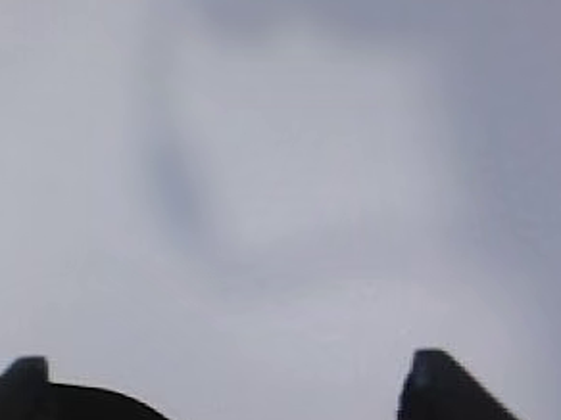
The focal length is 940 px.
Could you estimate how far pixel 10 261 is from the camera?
0.318 m

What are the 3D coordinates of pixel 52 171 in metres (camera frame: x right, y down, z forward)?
(-0.076, -0.013, 0.311)

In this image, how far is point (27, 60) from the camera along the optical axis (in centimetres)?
30.4

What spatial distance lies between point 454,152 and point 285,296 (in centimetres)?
7.2

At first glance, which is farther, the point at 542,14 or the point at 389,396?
the point at 389,396

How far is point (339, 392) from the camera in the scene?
31.8 cm

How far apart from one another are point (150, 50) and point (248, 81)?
3.3 centimetres

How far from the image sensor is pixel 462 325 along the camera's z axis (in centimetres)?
31.0

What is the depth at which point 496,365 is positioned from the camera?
0.311 meters

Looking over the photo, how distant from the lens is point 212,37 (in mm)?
298

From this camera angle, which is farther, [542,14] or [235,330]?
[235,330]

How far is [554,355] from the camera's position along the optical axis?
1.014 ft

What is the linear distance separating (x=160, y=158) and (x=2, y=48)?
2.48 inches

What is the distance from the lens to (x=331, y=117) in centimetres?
30.0

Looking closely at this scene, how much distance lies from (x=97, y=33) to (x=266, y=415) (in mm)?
139

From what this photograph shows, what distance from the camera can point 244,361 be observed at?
31.8 cm

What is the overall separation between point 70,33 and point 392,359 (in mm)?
150

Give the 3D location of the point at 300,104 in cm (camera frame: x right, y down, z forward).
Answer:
(0.6, -3.4, 30.0)

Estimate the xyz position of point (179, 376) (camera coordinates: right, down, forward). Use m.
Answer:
(-0.034, 0.057, 0.321)

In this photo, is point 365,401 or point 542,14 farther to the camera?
point 365,401
